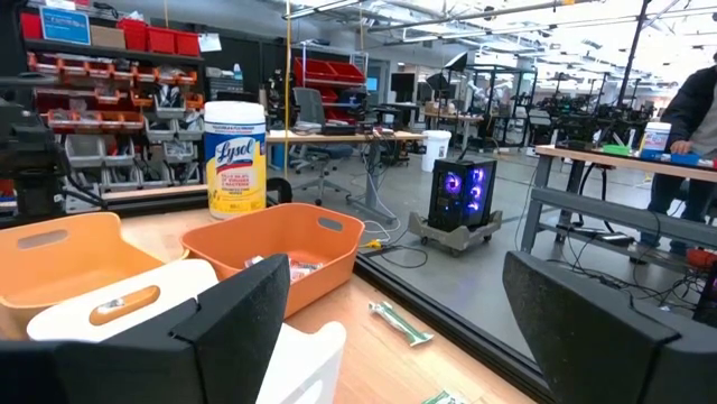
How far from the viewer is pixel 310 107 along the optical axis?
2.857 metres

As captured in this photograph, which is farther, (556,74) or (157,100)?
(556,74)

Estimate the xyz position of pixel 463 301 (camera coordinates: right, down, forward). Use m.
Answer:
(0.568, 0.537, 1.991)

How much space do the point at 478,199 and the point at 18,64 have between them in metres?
2.442

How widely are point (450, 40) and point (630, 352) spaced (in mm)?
5743

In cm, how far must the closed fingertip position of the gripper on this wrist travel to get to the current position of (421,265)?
232.6

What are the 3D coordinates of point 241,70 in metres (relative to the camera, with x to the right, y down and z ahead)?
(-1.217, -1.367, 3.716)

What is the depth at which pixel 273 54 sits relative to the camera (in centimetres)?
391.7

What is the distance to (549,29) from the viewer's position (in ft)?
15.771

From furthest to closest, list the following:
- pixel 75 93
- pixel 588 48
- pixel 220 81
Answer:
pixel 588 48 → pixel 220 81 → pixel 75 93

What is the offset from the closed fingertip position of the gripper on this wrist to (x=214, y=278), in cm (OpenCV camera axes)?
(-14.6, 5.2, 22.9)

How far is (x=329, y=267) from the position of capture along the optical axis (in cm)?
43.2

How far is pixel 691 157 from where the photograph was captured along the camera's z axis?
1481 millimetres

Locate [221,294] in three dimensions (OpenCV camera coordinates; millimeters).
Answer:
(-29, 19, 76)

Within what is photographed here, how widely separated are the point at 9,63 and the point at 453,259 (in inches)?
91.71

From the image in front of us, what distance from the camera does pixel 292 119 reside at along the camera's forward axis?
287.6 cm

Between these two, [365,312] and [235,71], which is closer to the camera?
[365,312]

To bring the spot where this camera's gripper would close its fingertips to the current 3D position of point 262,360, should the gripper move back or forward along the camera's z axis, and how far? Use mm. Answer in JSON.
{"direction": "back", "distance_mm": 22}

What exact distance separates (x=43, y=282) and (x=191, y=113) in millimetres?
1804

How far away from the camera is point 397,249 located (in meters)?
2.531

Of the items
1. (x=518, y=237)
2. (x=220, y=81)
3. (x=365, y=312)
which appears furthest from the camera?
(x=220, y=81)

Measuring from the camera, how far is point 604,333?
68 millimetres

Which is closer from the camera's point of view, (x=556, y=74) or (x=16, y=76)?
(x=16, y=76)

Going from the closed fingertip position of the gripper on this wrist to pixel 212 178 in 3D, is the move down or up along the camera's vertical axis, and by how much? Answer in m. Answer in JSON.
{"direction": "up", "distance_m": 0.064}

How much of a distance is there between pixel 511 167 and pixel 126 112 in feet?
14.151

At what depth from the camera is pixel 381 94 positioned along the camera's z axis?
5223mm

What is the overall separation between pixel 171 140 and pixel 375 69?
375.7 cm
